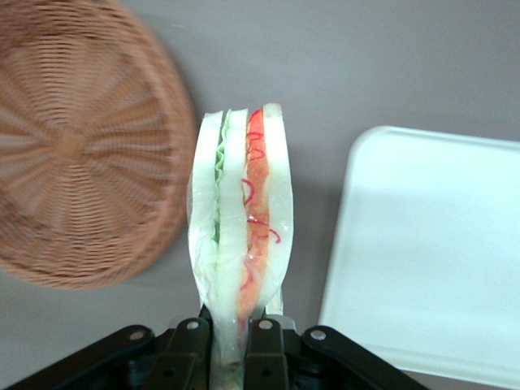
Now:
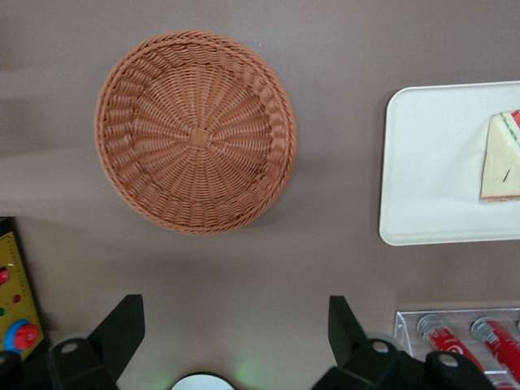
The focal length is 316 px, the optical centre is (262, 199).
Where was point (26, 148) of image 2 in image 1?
out of view
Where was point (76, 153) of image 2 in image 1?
out of view
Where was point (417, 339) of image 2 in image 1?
out of view
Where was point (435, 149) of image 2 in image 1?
[422, 230]
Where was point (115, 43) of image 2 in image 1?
out of view
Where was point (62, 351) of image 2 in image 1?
on the gripper
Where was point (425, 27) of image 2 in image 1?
[430, 42]
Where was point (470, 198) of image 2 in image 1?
[466, 314]
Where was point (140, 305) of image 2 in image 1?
on the gripper
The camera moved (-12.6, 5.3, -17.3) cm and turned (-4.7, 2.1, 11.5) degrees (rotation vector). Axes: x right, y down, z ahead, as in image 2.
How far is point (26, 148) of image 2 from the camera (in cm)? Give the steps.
Match in image 1: out of view, so can't triangulate
Depth by eye: about 51.2 cm
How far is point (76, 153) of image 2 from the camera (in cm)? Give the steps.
Match in image 1: out of view, so can't triangulate
Depth by eye: about 51.5 cm
